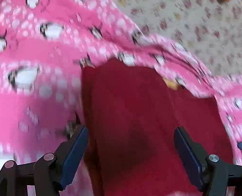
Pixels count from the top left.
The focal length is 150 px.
real distance the spot at pixel x=206, y=128 to the pink penguin-print blanket at pixel x=12, y=84:
0.373 meters
real distance the spot at pixel x=146, y=64 to the spot at pixel x=238, y=64:
0.554 meters
real distance the spot at pixel x=28, y=108 to the spot at pixel x=217, y=12:
0.602 meters
real distance the spot at pixel x=210, y=24 to the spot at pixel x=35, y=63:
0.537 meters
the pink penguin-print blanket at pixel x=12, y=84 distance from lens:
0.171 meters
viewer distance to the spot at pixel x=28, y=108:
0.166 meters
